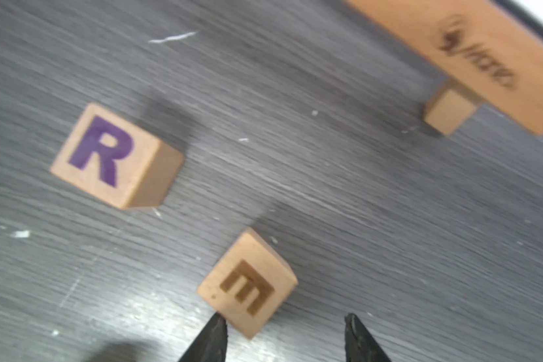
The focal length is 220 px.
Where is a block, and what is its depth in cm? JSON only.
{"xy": [113, 160], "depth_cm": 8.3}
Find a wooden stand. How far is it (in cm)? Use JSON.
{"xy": [455, 102], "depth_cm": 11.4}
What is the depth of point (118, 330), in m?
0.108
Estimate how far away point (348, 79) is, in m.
0.126
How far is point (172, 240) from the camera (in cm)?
11.2
